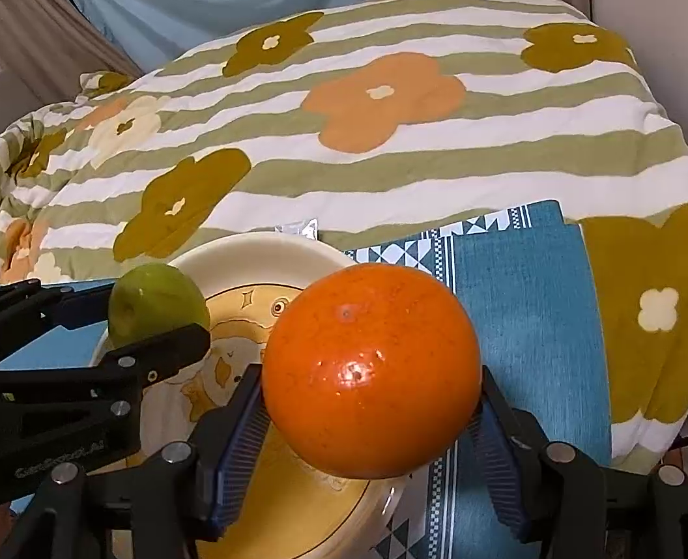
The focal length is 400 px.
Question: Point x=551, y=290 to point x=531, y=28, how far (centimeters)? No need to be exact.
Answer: Taking depth into account, point x=551, y=290 and point x=531, y=28 are 76 cm apart.

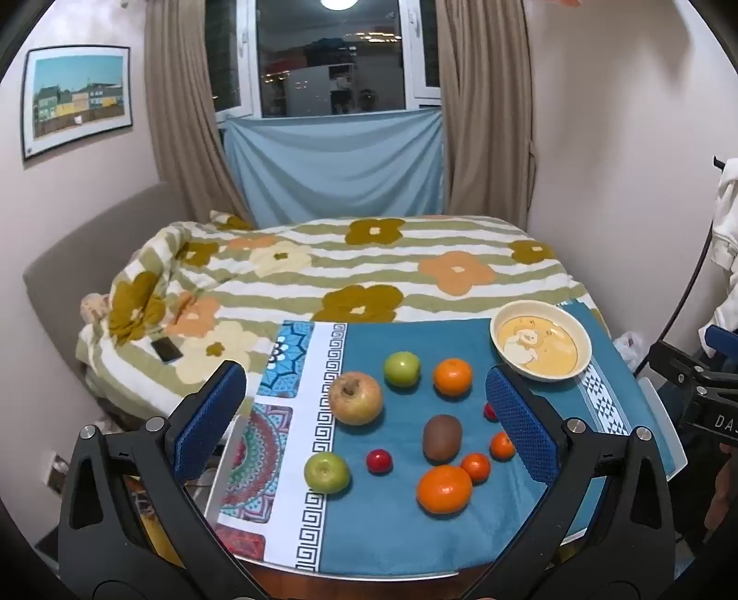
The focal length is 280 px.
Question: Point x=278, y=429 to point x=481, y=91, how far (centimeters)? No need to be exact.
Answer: Taking depth into account, point x=278, y=429 and point x=481, y=91 are 163 cm apart.

